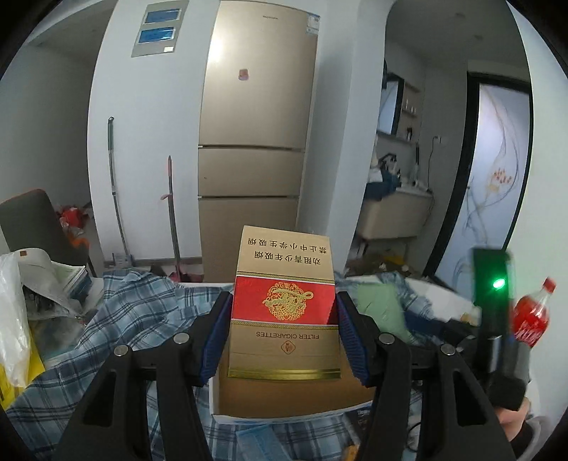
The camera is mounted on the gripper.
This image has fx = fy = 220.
Q1. Tell me the distance from the viewpoint to the surface at <301, 314>.
A. 106mm
B. 24mm
C. 51mm
D. 222mm
A1. A

Q2. The surface at <118, 210> nearer to the lens than the surface at <281, 140>?
A. Yes
B. No
A2. B

Q3. is the surface at <154, 96> nearer to camera compared to the surface at <351, 335>
A. No
B. Yes
A3. A

Q4. Does the surface at <113, 264> appear deeper in the image than the surface at <387, 118>?
A. Yes
B. No
A4. B

Q5. Measure how far the surface at <351, 335> and the surface at <301, 314> are from each other.
A. 30mm
B. 8mm
C. 15mm
D. 4mm
A5. A

Q6. Based on this photo, what's the distance between the surface at <154, 96> and the surface at <113, 264>?
A. 1364mm
B. 2530mm
A6. A

Q7. Estimate how far the surface at <387, 118> lies from the surface at <118, 210> in the physical scene.
A. 2432mm
B. 4506mm
A7. A

